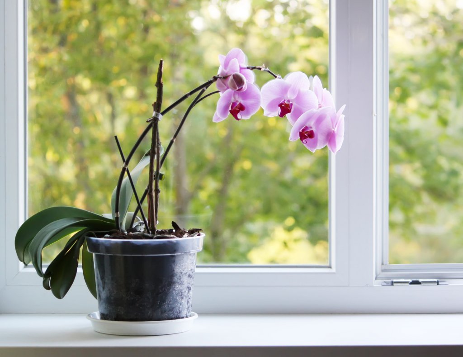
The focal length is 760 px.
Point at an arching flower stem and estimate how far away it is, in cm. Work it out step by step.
Position in the image: (174, 136)
Edge pixels: (115, 218), (262, 65)
Span in pixels = sqrt((262 - 115)^2 + (218 - 65)^2) = 212 px
True span ≈ 27.7 cm
Distance = focal length * true span / span in pixels = 760 * 27.7 / 212 = 99.3 cm
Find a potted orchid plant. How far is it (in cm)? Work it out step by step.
Position in the image: (137, 242)
Edge pixels: (56, 296), (304, 73)
Span in pixels = sqrt((304 - 56)^2 + (296 - 73)^2) = 334 px
True span ≈ 43.0 cm
Distance = focal length * true span / span in pixels = 760 * 43.0 / 334 = 97.8 cm
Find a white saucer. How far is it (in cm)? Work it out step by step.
Position in the image: (141, 326)
Edge pixels: (93, 326), (190, 326)
Span in pixels = 190 - 93 = 97 px
True span ≈ 12.5 cm
Distance = focal length * true span / span in pixels = 760 * 12.5 / 97 = 97.9 cm
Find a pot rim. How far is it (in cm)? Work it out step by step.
Position in the image: (145, 246)
Edge pixels: (87, 246), (201, 245)
Span in pixels = sqrt((201 - 87)^2 + (246 - 245)^2) = 114 px
True span ≈ 14.3 cm
Distance = focal length * true span / span in pixels = 760 * 14.3 / 114 = 95.3 cm
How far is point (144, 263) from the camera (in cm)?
95.6
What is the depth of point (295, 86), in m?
0.980
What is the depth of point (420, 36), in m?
1.165
